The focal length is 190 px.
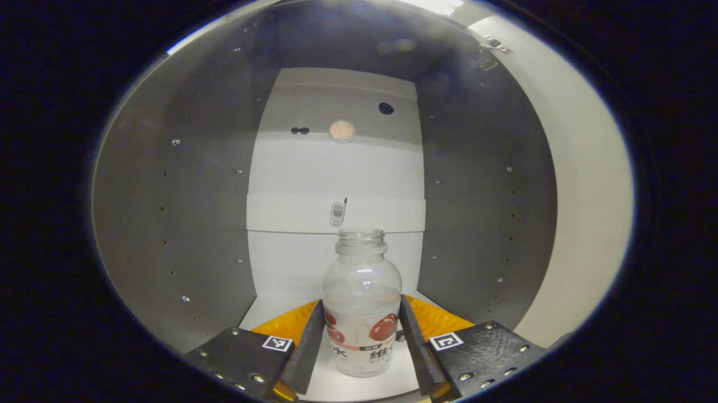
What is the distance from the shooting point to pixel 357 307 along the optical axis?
9.4cm

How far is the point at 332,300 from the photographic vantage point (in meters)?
0.100

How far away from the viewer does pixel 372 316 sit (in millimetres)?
92

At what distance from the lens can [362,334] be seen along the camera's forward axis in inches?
3.53

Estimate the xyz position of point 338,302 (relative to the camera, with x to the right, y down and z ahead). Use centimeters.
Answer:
(-1.2, 7.2, 9.8)

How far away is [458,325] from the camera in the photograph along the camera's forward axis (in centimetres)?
7.4

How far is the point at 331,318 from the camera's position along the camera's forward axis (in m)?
0.099

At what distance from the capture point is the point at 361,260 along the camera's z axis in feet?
0.351

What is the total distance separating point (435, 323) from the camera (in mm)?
81

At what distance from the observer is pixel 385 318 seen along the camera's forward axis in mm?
94
